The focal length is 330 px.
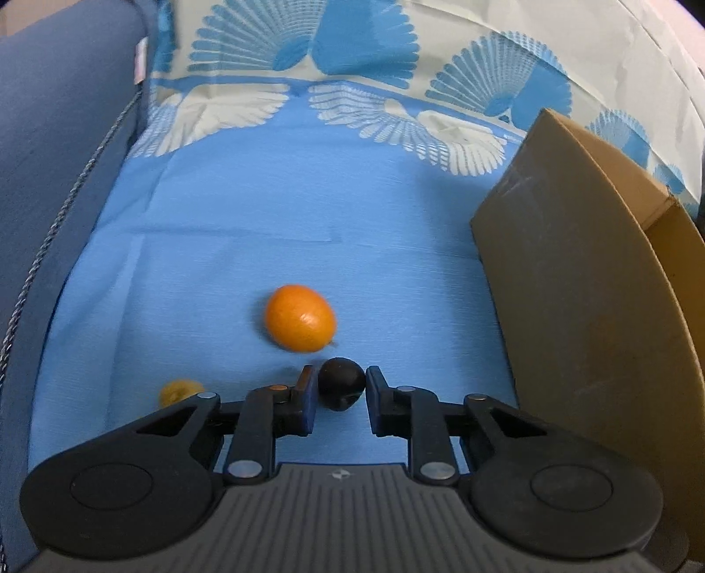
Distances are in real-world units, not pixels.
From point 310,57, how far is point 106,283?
32.8 centimetres

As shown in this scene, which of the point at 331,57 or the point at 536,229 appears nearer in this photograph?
the point at 536,229

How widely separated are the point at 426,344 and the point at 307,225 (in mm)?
120

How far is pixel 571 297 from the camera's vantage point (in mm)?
165

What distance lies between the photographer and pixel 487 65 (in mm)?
329

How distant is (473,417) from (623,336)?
0.385 feet

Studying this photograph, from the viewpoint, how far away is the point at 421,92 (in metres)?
0.361

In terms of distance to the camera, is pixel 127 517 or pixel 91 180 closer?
pixel 127 517

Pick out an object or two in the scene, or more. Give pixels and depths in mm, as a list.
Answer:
- cardboard box [572, 286]: 165 mm
- blue sheet [220, 264]: 207 mm
- small dark fruit [340, 381]: 142 mm
- orange fruit [300, 318]: 171 mm

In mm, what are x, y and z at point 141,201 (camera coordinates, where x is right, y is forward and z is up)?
(-162, 219, 75)

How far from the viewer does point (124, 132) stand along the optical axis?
0.814ft

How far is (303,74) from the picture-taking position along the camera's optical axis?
1.086 feet

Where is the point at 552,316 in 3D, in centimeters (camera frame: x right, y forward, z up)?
(13.5, 18.0, -1.4)

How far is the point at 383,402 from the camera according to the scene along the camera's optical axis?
10.7cm

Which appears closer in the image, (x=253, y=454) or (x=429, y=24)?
(x=253, y=454)

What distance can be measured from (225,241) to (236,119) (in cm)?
17.9

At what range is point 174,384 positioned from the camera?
14.3 cm

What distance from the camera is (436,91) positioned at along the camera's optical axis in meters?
0.360
